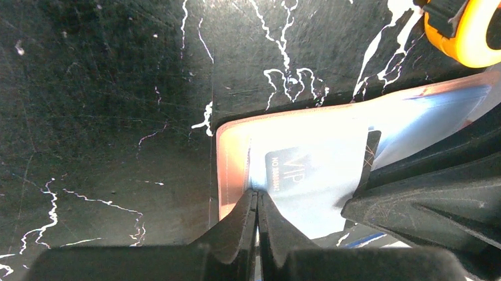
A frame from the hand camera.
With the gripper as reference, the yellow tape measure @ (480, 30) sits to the right.
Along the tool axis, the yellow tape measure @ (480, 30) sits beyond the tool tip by 1.2 cm.
